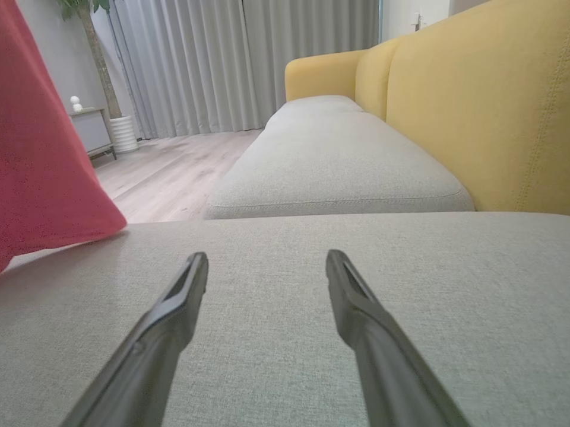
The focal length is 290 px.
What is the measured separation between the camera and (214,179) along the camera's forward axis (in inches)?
75.69

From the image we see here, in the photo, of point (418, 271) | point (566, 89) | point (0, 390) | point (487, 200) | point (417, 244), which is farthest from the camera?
point (487, 200)

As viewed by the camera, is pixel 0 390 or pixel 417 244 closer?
pixel 0 390

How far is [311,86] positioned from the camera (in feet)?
8.710

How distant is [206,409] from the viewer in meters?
0.170

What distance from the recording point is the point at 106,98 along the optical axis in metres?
3.041

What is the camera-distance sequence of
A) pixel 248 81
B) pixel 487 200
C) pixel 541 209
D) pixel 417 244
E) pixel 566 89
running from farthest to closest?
1. pixel 248 81
2. pixel 487 200
3. pixel 541 209
4. pixel 566 89
5. pixel 417 244

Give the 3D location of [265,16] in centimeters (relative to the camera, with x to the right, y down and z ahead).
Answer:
(-20.8, -207.4, 321.4)

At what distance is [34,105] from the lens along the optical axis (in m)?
0.307

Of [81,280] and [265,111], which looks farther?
[265,111]

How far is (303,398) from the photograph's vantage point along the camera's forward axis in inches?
6.87

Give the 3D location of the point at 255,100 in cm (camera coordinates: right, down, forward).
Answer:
(-35.7, -132.1, 353.3)

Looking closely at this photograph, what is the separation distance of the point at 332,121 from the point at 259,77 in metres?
2.543

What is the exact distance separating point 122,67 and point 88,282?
4.035 metres

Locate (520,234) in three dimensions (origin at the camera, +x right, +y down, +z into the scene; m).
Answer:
(0.267, 0.024, 0.345)

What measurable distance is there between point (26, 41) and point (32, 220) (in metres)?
0.201

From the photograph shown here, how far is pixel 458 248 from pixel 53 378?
0.385 m

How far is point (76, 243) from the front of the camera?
373mm

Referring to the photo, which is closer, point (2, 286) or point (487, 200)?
point (2, 286)

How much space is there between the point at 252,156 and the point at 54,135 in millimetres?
574

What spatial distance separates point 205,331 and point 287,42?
3629 millimetres

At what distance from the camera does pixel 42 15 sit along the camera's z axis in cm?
243.5

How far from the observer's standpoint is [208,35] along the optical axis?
130.64 inches
